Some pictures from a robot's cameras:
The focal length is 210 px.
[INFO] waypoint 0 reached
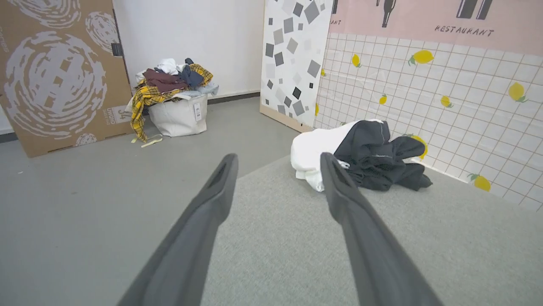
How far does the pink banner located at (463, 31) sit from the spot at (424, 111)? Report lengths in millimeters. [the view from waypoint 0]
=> 292
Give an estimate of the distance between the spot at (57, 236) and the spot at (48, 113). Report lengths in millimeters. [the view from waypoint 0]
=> 683
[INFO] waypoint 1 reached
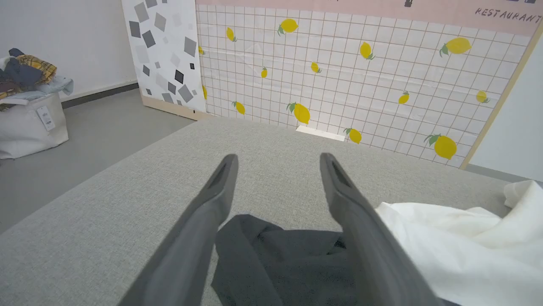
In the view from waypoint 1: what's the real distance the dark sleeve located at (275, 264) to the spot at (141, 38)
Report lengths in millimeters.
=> 1347
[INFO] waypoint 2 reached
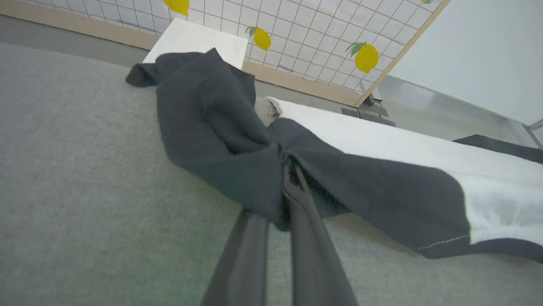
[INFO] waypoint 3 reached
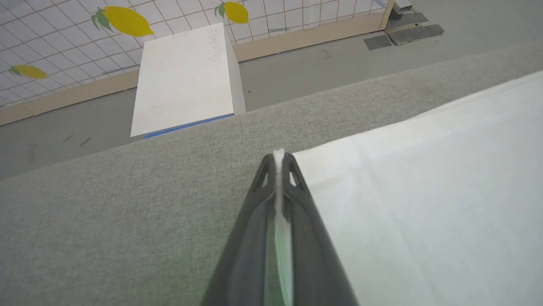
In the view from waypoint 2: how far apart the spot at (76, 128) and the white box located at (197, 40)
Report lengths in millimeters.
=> 499
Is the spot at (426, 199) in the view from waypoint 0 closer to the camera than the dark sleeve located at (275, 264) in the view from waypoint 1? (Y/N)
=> N
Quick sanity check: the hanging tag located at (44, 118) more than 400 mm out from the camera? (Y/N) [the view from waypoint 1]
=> Y
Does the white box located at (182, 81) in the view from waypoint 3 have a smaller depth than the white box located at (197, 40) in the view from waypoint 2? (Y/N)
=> Y
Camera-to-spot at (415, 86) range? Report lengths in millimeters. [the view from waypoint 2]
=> 931
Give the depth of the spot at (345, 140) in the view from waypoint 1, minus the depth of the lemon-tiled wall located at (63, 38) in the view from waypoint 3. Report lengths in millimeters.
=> 437
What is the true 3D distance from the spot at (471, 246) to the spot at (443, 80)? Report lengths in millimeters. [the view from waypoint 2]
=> 981
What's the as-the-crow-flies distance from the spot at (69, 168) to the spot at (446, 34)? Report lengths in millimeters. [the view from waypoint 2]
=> 1022
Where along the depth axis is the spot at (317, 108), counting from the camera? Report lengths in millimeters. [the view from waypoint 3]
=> 156
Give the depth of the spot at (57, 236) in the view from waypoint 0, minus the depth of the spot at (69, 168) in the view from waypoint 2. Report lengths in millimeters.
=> 503
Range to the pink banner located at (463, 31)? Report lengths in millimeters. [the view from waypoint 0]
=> 666
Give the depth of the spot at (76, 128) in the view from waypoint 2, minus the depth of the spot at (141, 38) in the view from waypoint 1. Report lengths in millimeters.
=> -983
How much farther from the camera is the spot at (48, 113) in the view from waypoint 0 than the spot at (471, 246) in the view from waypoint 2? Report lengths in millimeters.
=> 808
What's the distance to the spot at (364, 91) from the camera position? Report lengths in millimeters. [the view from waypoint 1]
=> 802
